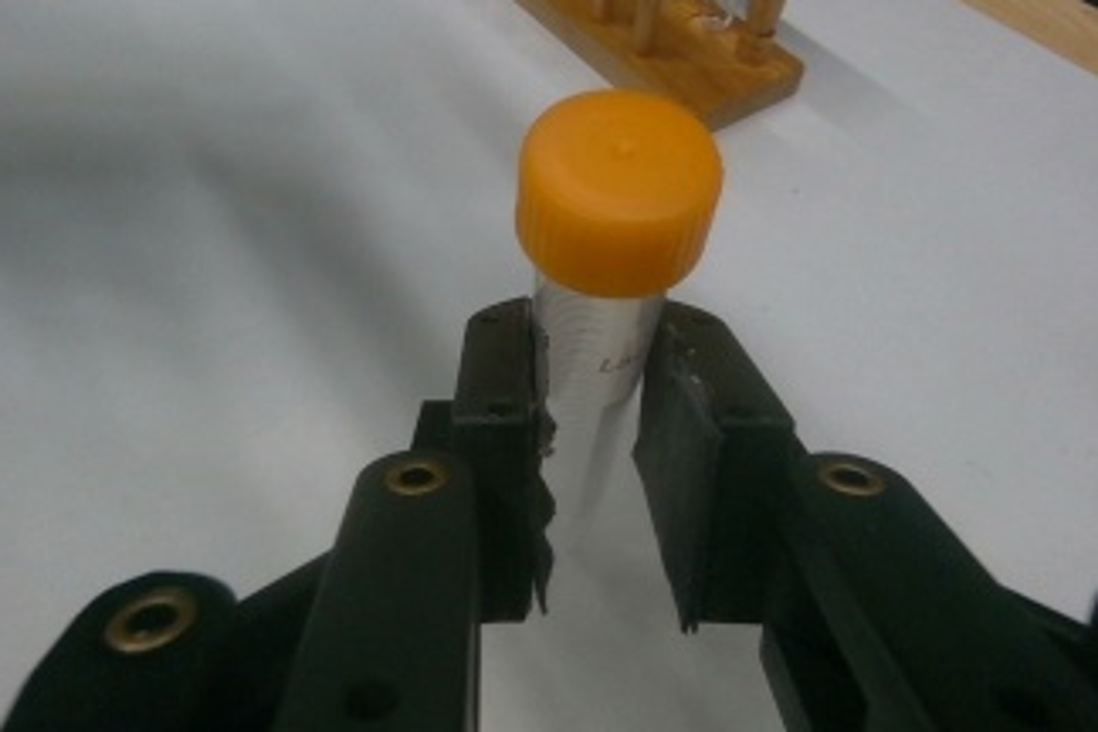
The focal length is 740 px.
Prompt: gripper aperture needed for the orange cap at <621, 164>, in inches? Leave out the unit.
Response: 0.6

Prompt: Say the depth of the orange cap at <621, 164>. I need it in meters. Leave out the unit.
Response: 0.061

